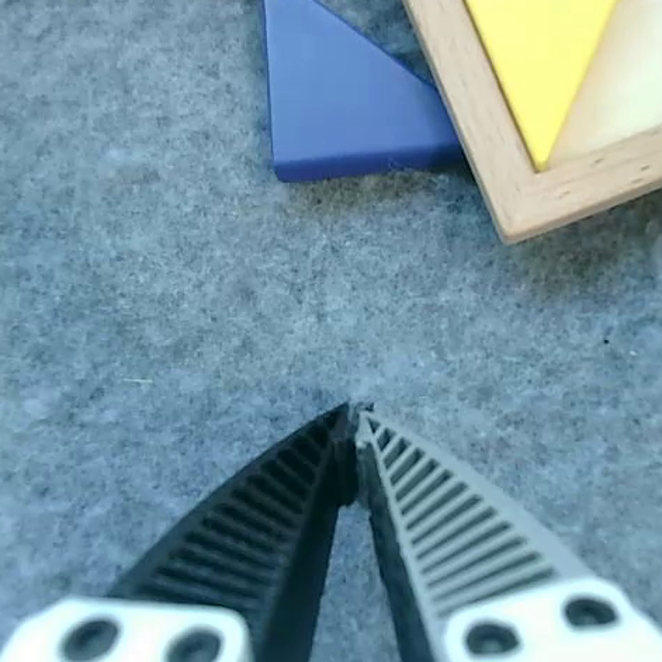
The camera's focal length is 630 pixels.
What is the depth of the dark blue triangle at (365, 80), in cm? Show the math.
Physical size ~ 3.2 cm
Edge pixels: (268, 88), (420, 77)
Apparent size = sqrt((420 - 268)**2 + (88 - 77)**2) = 152 px
Distance from the camera = focal length * physical size / apparent size = 630 * 3.2 / 152 = 13.3 cm
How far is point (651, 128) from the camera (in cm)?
11.7
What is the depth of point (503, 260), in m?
0.131
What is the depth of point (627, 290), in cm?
12.6
